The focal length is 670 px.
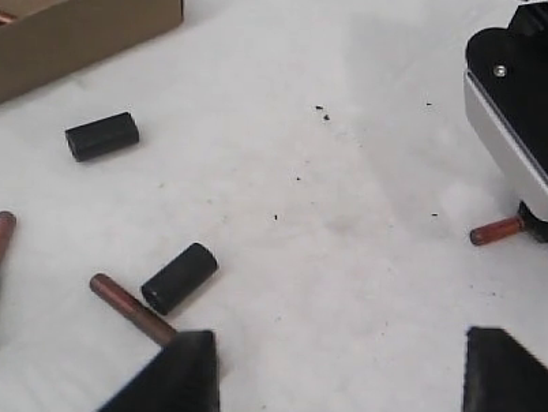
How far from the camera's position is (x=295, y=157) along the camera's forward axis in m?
0.38

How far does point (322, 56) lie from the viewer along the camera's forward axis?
1.406 feet

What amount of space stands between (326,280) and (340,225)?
1.34 inches

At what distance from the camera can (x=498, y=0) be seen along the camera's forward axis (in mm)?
479

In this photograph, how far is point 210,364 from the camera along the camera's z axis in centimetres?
11.3

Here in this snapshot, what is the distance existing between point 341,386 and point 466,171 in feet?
0.50

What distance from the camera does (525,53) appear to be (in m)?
0.24

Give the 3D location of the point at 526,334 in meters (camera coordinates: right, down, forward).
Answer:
(0.126, 0.065, 0.329)

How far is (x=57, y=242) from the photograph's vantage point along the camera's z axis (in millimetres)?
338

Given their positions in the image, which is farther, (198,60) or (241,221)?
(198,60)

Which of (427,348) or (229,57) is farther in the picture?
(229,57)

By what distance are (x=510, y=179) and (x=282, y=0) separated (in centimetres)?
25.9

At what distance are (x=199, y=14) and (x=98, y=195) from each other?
151 millimetres

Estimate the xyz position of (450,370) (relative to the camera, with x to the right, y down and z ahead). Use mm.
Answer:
(84, 78, 316)

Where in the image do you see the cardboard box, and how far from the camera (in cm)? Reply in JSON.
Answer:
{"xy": [59, 34], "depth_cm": 37.4}

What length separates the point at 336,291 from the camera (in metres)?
0.33

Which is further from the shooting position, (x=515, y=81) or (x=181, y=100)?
(x=181, y=100)

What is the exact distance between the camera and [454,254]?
0.35 metres

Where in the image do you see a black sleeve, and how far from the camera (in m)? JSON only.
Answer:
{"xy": [179, 278], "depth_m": 0.315}
